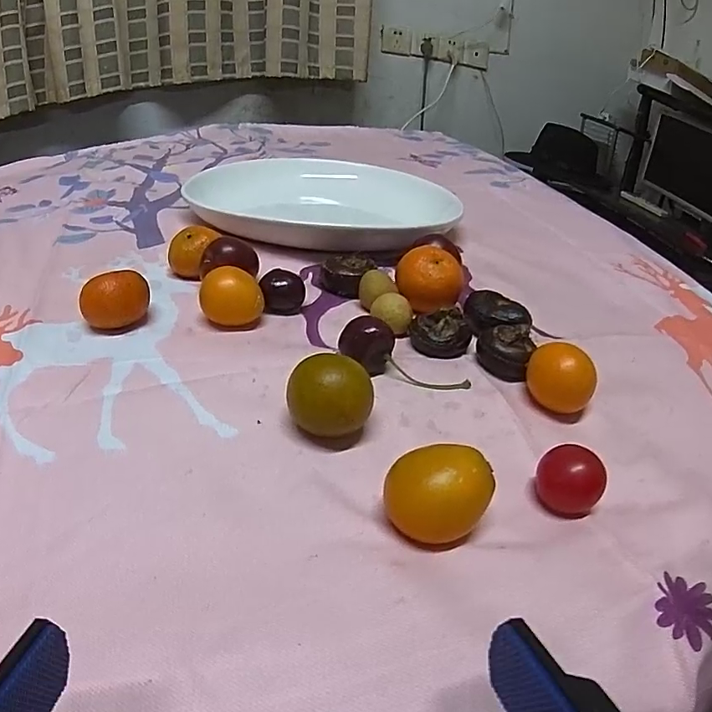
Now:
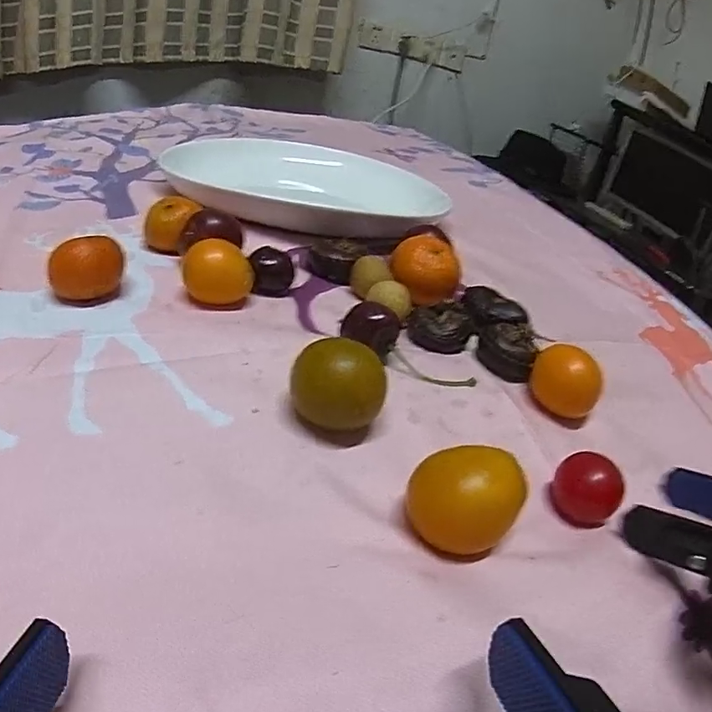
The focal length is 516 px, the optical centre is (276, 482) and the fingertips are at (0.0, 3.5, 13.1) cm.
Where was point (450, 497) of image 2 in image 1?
[418, 493]
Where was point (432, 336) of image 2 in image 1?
[431, 343]
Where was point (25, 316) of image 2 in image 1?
[62, 346]
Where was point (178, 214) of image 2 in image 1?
[197, 243]
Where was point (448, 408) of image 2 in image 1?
[440, 411]
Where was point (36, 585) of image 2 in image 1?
[65, 578]
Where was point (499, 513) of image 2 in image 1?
[466, 505]
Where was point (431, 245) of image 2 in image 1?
[432, 255]
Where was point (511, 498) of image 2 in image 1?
[477, 491]
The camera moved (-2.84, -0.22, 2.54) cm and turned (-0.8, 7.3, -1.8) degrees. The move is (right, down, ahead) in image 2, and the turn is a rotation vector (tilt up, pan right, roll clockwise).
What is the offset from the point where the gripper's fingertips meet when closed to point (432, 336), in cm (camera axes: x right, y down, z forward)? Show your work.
Match in image 1: (431, 343)
Lens distortion: small
Without the rotation = (431, 343) rotated by (0.8, -7.3, 1.8) degrees = (366, 343)
Parallax in x = 366 - 432 = -66 px
Pixels from centre = 366 - 276 = 90 px
Depth = (focal length * move right - pixels from centre * move ahead) / parallax = (516 * (-2.84) - 90 * 2.54) / (-66) = (-1465.44 - 228.6) / (-66) = -1694.04 / (-66) = 25.7 cm
Right of the camera ~ 8.3 cm
Down from the camera ~ -7.7 cm
Offset = (right, down, depth) - fingertips = (8.3, -7.7, 25.7) - (0.0, 3.5, 13.1) = (8.3, -11.2, 12.6) cm
Would closing now pinch that exact spot? no
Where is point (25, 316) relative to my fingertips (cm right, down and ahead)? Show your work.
Match in image 1: (62, 346)
Lens distortion: too large to triangulate
Estimated depth ~ 23.6 cm
Right of the camera ~ -13.1 cm
Down from the camera ~ -8.6 cm
Offset = (right, down, depth) - fingertips = (-13.1, -8.6, 23.6) - (0.0, 3.5, 13.1) = (-13.1, -12.1, 10.5) cm
Would closing now pinch that exact spot? no
